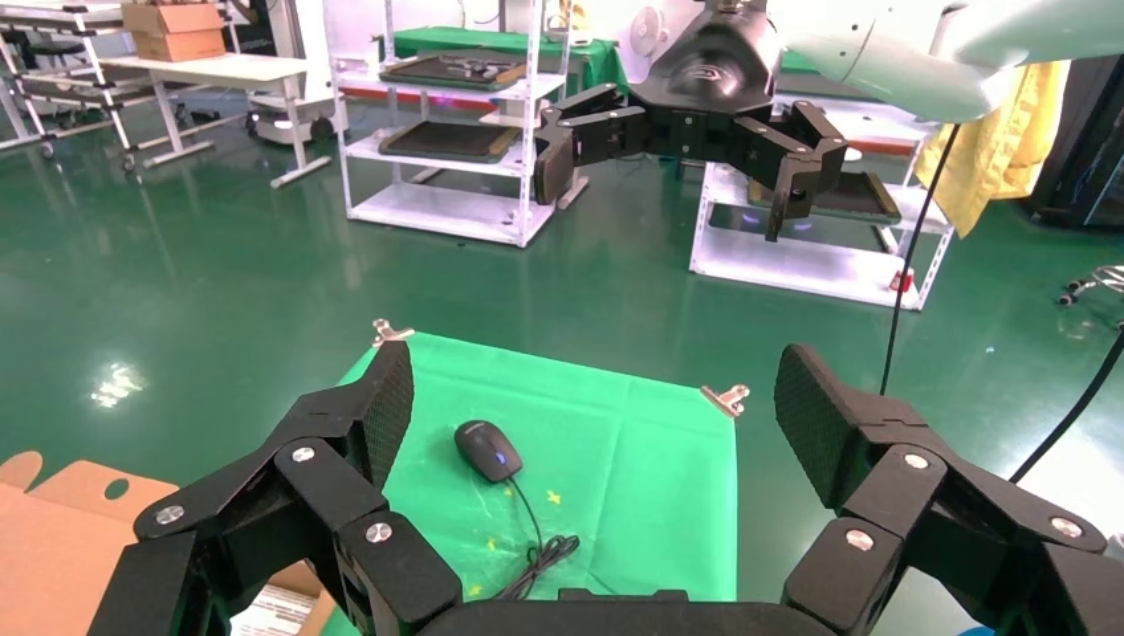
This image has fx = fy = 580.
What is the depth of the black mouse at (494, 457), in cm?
79.8
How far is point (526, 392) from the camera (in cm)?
89.2
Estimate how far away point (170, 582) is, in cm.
7.8
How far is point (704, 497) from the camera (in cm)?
73.9
